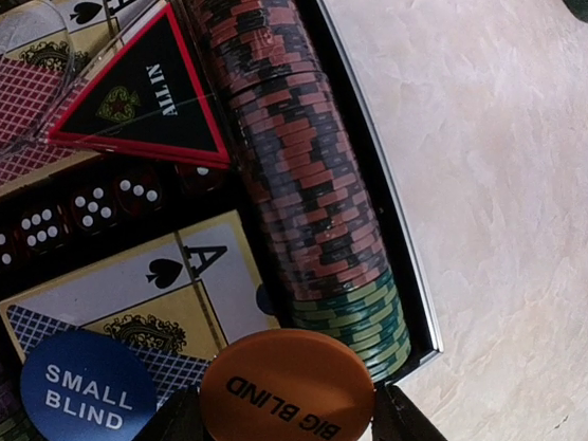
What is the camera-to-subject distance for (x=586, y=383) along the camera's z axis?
24.5cm

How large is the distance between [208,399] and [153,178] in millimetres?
71

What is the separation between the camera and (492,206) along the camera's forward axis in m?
0.194

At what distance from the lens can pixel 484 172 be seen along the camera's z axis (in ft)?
0.631

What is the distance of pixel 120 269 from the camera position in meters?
0.109

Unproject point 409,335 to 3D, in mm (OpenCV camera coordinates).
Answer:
(46, 46, 140)

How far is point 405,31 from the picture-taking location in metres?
0.176

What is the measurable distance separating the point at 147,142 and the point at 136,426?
9.4 centimetres

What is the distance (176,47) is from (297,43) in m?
0.040

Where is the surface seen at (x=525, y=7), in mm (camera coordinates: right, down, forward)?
(180, -163, 218)

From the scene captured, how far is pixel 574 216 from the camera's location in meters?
0.227

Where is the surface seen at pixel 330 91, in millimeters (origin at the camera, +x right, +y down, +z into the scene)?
(12, -42, 118)

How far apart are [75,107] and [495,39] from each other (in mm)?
241

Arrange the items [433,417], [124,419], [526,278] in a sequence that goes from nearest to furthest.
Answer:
[124,419] < [433,417] < [526,278]

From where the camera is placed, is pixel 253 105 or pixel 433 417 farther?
pixel 433 417

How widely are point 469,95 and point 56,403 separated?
0.241 metres

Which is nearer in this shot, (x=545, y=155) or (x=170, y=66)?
(x=170, y=66)

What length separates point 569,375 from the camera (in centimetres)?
23.2

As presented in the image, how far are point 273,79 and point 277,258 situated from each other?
5.6cm

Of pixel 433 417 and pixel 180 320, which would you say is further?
pixel 433 417

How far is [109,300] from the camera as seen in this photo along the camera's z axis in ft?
0.351

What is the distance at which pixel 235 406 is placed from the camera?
89 mm

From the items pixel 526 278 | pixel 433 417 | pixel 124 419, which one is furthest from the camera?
pixel 526 278
